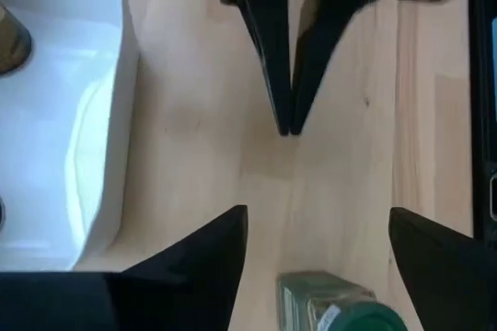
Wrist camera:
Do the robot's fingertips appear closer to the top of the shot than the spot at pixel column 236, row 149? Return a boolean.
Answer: False
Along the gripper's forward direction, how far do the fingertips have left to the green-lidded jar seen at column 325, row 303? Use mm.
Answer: ~19 mm
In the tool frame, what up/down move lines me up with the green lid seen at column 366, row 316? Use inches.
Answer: 2 in down
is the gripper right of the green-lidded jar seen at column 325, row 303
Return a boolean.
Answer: False
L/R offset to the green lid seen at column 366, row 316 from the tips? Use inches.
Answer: 1 in to the right
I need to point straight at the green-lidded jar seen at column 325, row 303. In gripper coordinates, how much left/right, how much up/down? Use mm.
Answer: 10 mm to the right, then 58 mm down
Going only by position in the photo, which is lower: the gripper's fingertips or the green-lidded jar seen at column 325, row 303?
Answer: The green-lidded jar seen at column 325, row 303
